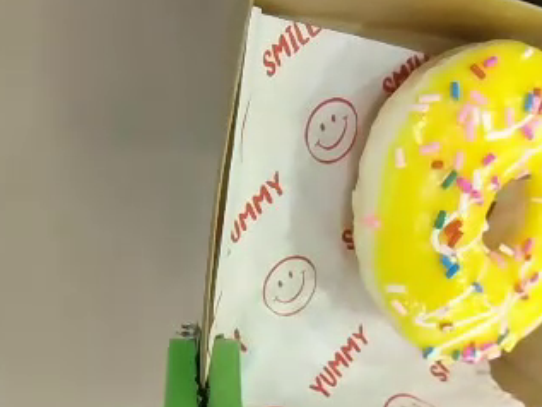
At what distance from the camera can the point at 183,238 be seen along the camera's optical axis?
46.0 cm

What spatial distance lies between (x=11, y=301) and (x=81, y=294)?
0.059 metres

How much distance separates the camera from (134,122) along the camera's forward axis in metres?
0.424

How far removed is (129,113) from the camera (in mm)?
420

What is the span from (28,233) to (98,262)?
0.058m

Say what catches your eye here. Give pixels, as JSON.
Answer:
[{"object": "brown paper carton", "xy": [306, 23]}, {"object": "yellow sprinkled donut", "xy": [486, 202]}]

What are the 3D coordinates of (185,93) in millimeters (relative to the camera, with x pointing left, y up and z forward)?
(58, 77, 421)

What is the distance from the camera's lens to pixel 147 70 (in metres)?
0.412

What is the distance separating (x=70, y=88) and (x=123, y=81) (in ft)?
0.123

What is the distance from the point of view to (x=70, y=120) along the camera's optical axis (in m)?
0.417

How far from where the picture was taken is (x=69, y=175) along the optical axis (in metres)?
0.431

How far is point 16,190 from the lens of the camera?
0.429m

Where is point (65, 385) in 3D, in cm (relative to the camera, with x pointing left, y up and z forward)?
(17.4, -15.8, 49.6)

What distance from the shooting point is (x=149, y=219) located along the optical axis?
0.451m

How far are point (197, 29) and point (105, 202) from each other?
0.142 metres
